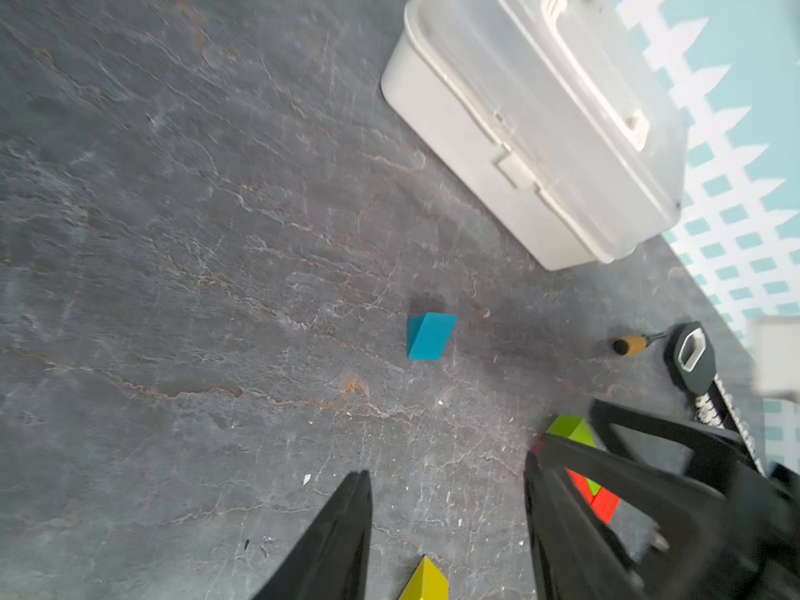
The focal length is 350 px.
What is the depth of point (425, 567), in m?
0.241
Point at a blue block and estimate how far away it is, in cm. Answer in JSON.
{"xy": [430, 329], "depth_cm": 26.4}
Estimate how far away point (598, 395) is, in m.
0.398
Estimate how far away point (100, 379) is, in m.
0.171
